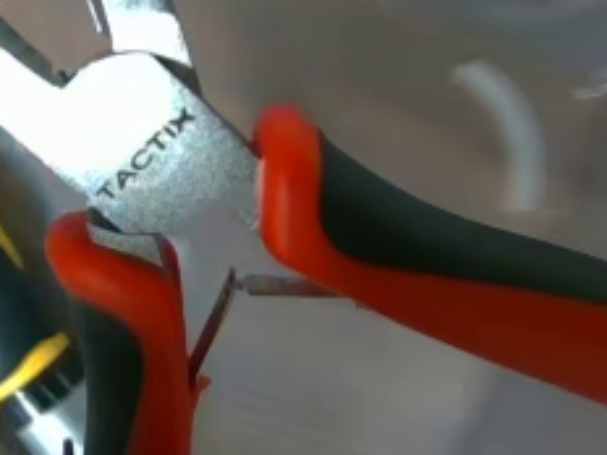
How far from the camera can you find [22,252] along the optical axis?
0.201 meters

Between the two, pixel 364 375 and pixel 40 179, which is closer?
pixel 40 179

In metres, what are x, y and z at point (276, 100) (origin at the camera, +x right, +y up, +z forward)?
(-0.007, 0.031, 0.213)

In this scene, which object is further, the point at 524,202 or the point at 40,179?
the point at 524,202

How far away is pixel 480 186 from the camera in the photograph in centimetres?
22.5

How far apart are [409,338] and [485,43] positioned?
0.075 metres

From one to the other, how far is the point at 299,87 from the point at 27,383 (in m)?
0.097

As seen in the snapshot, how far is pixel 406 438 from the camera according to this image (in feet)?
0.739

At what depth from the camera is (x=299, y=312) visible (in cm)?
21.7

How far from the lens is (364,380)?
0.222m

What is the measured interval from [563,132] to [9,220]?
140 millimetres

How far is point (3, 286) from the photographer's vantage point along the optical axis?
18.0 cm

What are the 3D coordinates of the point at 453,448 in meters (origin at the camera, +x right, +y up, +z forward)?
(0.037, -0.057, 0.228)

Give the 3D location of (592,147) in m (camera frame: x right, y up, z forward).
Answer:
(0.070, 0.020, 0.232)

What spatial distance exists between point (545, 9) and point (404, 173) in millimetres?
53

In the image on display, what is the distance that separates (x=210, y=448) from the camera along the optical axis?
0.214 metres

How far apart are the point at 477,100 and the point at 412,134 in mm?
18

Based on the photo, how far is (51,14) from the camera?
20.0cm

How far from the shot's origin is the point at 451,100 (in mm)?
223

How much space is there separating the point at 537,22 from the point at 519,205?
4.5cm
